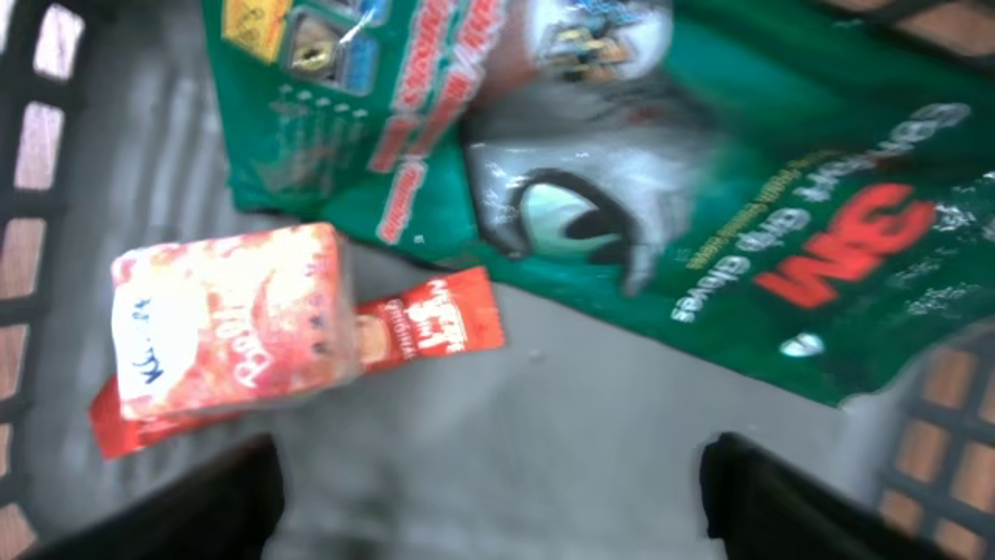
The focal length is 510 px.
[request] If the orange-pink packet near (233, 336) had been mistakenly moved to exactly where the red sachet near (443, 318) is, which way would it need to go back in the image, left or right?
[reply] Left.
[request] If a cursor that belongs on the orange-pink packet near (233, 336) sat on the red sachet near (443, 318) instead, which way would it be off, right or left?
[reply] Right.
